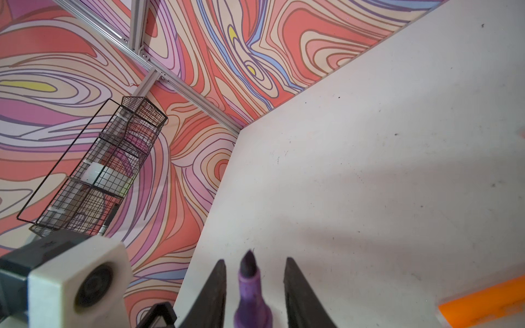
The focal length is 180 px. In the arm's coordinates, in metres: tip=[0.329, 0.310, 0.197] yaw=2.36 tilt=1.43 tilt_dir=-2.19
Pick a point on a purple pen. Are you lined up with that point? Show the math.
Purple pen: at (252, 283)
Spot straight below the gripper: (400, 327)
Error right in the picture ≈ 0.024 m, ignoring height (the point only appears left of the landing spot because of the viewpoint)
Error up in the picture ≈ -0.017 m, ignoring height (the point only appears above the landing spot because of the viewpoint)
Picture right, in the arm's axes = (cos(yaw), sin(yaw)) = (cos(2.36), sin(2.36)) = (-0.710, 0.704)
Picture up, in the arm's axes = (-sin(yaw), cos(yaw)) = (-0.704, -0.710)
Move = error right × picture right + error up × picture up = 0.024 × (-0.710, 0.704) + (-0.017) × (-0.704, -0.710) = (-0.005, 0.029) m
Goal = tip + move = (0.329, 0.310) + (-0.005, 0.029) = (0.324, 0.339) m
Distance to move = √((-0.005)² + 0.029²) = 0.029 m
Lined up (within 0.02 m)? 0.029 ≥ 0.02, so no
